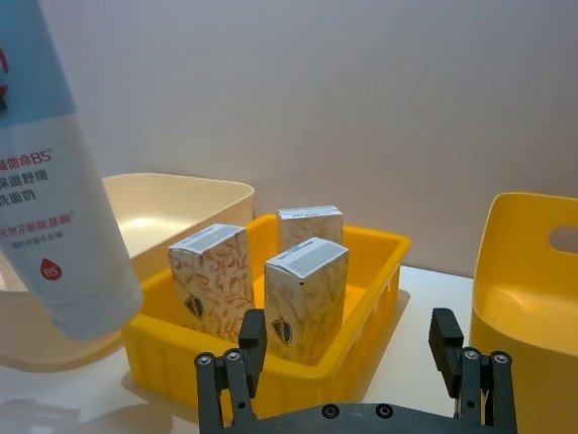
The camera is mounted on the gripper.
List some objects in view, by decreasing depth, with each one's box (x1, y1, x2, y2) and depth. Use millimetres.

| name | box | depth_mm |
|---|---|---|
| cream plastic bin | [0, 174, 254, 371] | 643 |
| small patterned box | [277, 205, 344, 251] | 376 |
| small patterned box | [169, 225, 254, 342] | 310 |
| yellow plastic basket | [123, 215, 410, 417] | 274 |
| small patterned box | [265, 238, 349, 364] | 268 |
| white blue cleanser tube | [0, 0, 142, 340] | 186 |

